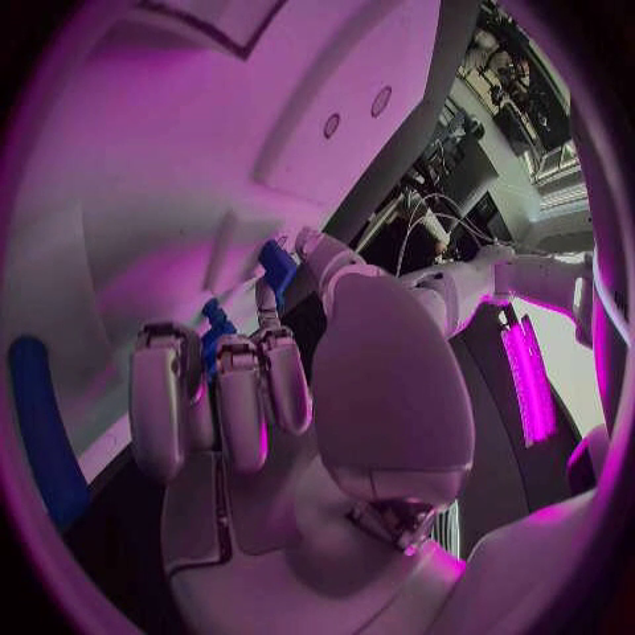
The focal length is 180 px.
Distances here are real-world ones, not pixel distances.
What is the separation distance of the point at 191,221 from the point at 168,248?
0.047ft

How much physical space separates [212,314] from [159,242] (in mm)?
73

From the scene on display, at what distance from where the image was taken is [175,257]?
0.070m

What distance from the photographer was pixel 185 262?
0.256ft

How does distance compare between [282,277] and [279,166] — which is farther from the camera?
[282,277]

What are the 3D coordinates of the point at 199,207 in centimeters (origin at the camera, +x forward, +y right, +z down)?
(6.4, -5.0, -3.9)

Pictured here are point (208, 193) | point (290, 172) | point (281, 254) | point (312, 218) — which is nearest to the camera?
point (208, 193)

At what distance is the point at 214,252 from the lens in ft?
0.302

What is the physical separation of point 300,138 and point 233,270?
0.078 metres

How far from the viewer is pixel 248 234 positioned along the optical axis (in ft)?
0.333

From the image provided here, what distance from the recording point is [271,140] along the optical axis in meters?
0.066

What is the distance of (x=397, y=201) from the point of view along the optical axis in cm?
130.0

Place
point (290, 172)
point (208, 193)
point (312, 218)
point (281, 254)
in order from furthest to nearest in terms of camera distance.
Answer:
point (312, 218)
point (281, 254)
point (290, 172)
point (208, 193)

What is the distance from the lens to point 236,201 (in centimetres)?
7.9

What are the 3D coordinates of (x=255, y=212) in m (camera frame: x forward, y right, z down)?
(0.095, -0.033, -0.050)

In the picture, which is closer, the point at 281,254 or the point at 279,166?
the point at 279,166

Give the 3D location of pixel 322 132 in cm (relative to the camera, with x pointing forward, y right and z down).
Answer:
(7.8, 0.5, -8.1)

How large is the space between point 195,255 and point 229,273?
0.031m

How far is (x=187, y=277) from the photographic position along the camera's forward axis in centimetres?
8.5

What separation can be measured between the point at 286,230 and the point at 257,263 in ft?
0.107

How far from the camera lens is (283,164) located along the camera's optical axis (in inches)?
3.07

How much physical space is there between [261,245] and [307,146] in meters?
0.065
